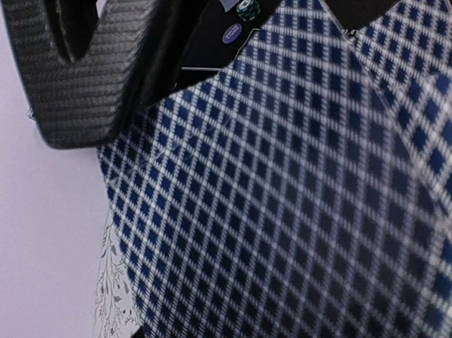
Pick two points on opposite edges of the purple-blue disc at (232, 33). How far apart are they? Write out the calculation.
Physical span ≈ 4.6 cm
Endpoints: (223, 42), (241, 25)
Span in pixels = sqrt((241 - 223)^2 + (42 - 25)^2) = 25 px
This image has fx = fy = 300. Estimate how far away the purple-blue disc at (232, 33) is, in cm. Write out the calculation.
Depth = focal length * physical span / span in pixels = 300 * 4.6 / 25 = 55.2 cm
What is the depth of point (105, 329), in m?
0.46
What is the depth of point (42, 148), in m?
0.48
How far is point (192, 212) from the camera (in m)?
0.06
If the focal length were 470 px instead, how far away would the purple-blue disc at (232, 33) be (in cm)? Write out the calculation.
Depth = focal length * physical span / span in pixels = 470 * 4.6 / 25 = 86.5 cm
